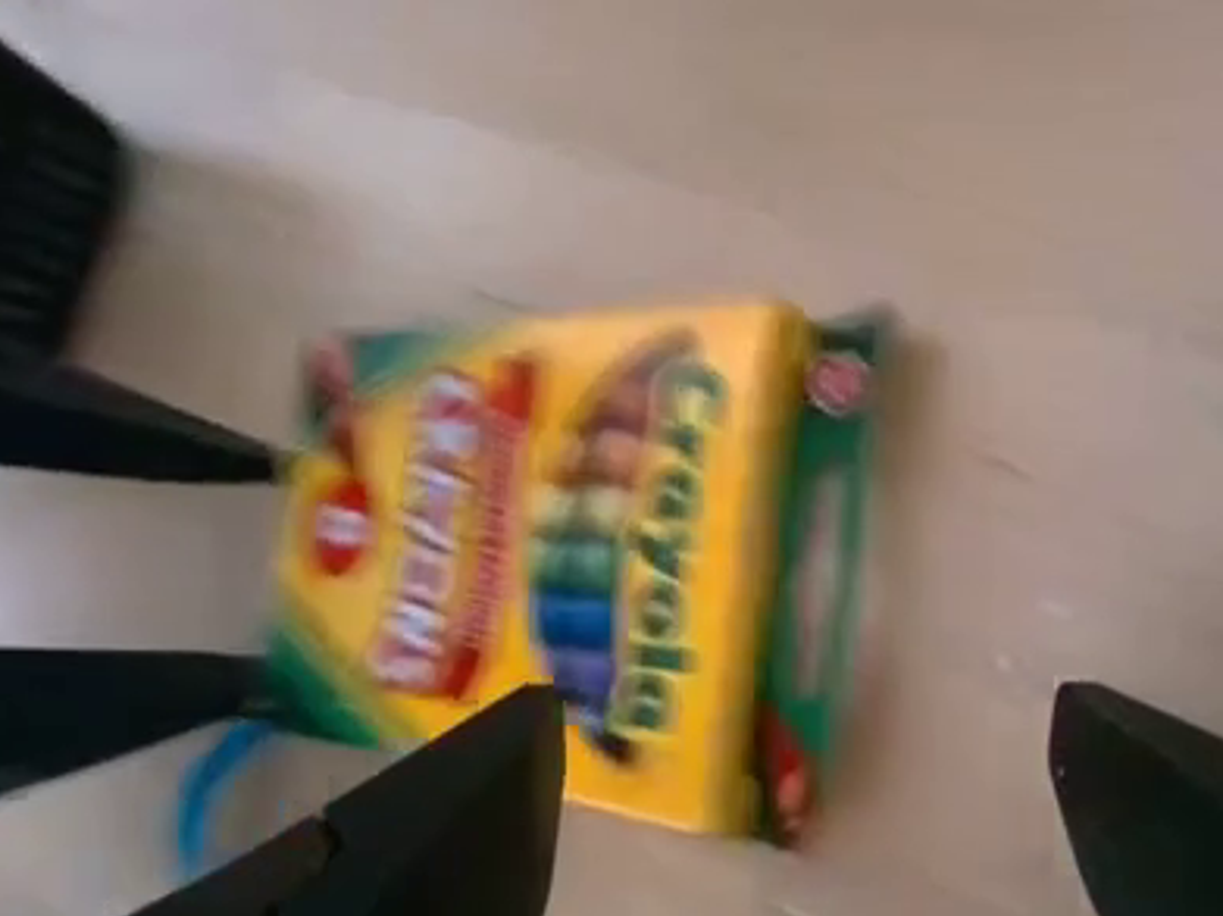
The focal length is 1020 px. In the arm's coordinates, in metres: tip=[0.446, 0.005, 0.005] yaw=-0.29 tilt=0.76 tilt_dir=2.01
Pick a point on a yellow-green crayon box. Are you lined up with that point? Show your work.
Yellow-green crayon box: at (530, 517)
Spot straight below the gripper: (906, 731)
Error right in the picture ≈ -0.053 m
Error up in the picture ≈ 0.031 m
Picture right, in the arm's axes = (cos(yaw), sin(yaw)) = (cos(-0.29), sin(-0.29)) = (0.958, -0.286)
Picture up, in the arm's axes = (-sin(yaw), cos(yaw)) = (0.286, 0.958)
Move = error right * picture right + error up * picture up = -0.053 * (0.958, -0.286) + 0.031 * (0.286, 0.958) = (-0.042, 0.045) m
New position = tip + move = (0.446, 0.005) + (-0.042, 0.045) = (0.404, 0.050) m
Length of the move = sqrt((-0.042)^2 + 0.045^2) = 0.062 m
Lined up (within 0.02 m)? 0.062 >= 0.02, so no
